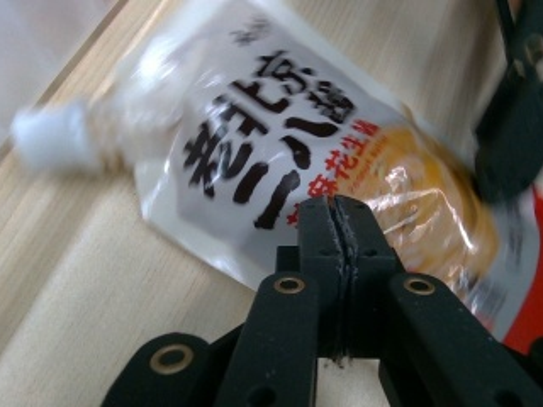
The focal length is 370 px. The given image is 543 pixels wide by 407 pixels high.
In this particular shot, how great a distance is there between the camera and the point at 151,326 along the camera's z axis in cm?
10.9

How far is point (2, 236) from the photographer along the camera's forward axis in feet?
0.368

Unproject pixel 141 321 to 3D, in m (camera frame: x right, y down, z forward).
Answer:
(-0.037, 0.034, 0.109)

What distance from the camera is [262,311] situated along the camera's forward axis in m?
0.062

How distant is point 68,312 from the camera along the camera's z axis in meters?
0.108

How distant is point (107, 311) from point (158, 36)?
90mm

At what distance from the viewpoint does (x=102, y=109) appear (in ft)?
0.399

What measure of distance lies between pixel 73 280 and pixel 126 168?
37 millimetres

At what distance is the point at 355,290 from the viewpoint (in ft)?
0.236

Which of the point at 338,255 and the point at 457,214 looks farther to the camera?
the point at 457,214

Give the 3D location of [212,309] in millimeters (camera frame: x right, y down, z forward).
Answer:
(-17, 32, 112)

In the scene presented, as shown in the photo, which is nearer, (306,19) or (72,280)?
(72,280)

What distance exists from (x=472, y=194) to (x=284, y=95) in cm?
6.0

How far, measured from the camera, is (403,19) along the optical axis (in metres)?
0.154

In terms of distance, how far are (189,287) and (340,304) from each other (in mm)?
56

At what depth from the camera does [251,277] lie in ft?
0.323

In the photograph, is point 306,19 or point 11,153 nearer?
point 11,153
